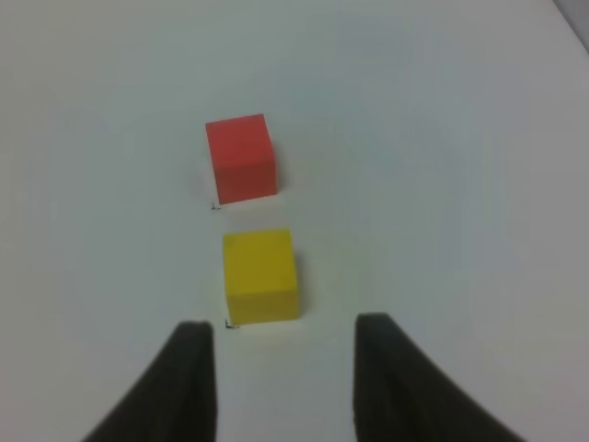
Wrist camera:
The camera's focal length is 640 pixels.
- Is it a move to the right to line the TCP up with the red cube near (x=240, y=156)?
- No.
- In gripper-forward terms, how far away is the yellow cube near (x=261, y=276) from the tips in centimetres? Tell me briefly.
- Around 21.4 cm forward.
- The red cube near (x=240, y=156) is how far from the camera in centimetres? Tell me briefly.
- About 41.3 cm.
